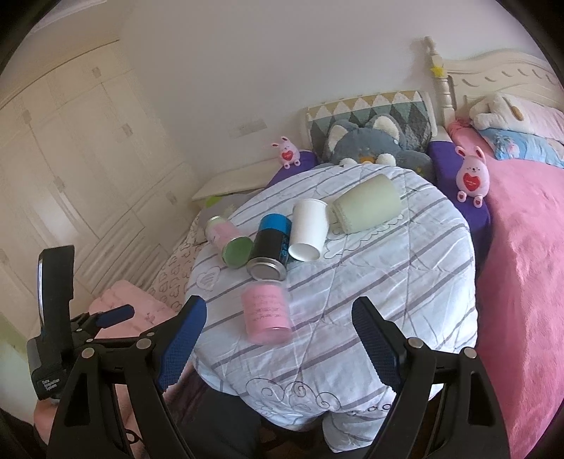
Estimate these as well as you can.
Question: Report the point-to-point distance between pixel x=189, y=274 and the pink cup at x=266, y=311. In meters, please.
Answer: Approximately 1.160 metres.

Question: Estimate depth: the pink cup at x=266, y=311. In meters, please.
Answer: Approximately 0.254 metres.

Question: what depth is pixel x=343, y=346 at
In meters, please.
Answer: Approximately 0.226 metres.

